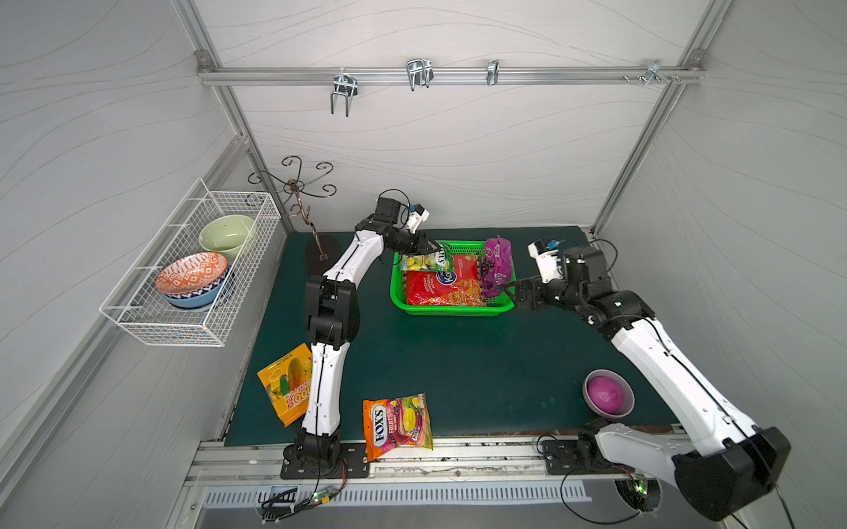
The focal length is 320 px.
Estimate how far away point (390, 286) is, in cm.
95.8
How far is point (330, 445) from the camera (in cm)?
66.1
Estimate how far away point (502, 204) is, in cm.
120.2
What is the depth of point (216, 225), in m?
0.728
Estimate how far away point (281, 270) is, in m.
1.117
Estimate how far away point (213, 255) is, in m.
0.651
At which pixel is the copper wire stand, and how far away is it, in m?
(292, 187), 0.904 m
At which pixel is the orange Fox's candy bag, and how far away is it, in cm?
(390, 424), 78.1 cm
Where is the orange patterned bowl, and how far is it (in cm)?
(186, 273), 64.2 cm
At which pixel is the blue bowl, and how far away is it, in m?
(203, 296), 0.582 m
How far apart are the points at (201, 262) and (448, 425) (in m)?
0.658
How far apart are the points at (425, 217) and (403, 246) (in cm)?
11.6
